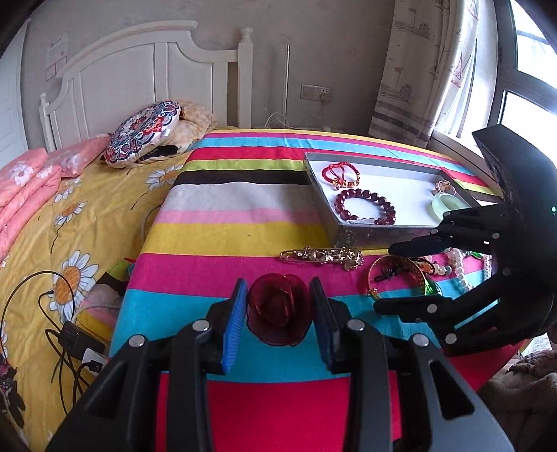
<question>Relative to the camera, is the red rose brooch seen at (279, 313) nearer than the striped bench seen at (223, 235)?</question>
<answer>Yes.</answer>
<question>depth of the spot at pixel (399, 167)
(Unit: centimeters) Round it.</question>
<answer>About 33 centimeters.</answer>
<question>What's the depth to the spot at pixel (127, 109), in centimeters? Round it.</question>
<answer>About 88 centimeters.</answer>
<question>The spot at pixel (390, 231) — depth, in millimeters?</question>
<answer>About 192 millimeters.</answer>
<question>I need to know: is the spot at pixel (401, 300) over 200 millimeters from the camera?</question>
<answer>No.</answer>
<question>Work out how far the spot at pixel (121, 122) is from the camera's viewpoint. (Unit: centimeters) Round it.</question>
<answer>About 92 centimeters.</answer>
